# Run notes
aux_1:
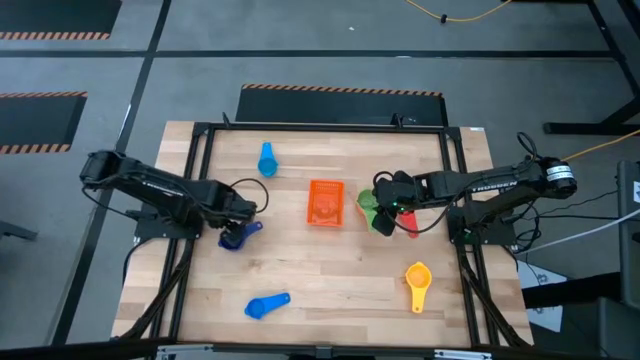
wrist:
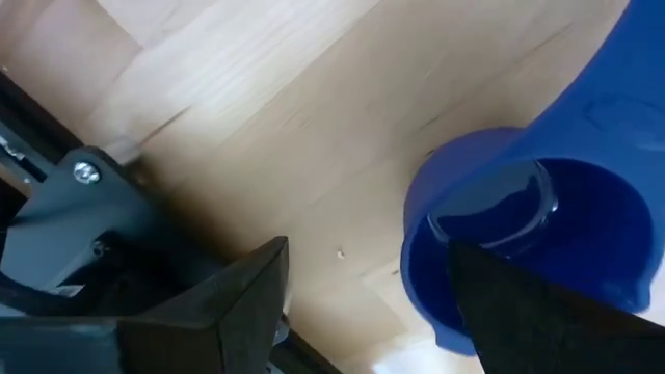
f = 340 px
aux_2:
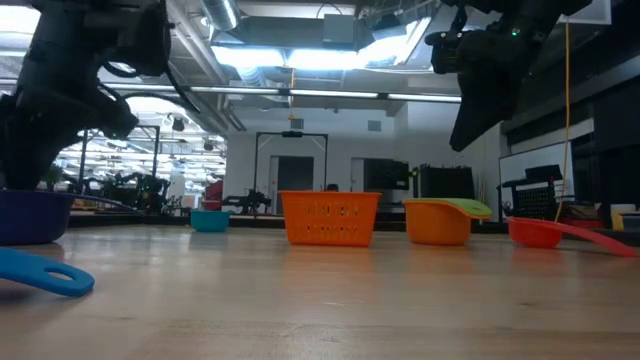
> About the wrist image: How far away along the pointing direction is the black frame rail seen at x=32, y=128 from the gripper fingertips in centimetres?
4.3
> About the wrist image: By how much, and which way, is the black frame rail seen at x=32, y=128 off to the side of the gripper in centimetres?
left by 13.8
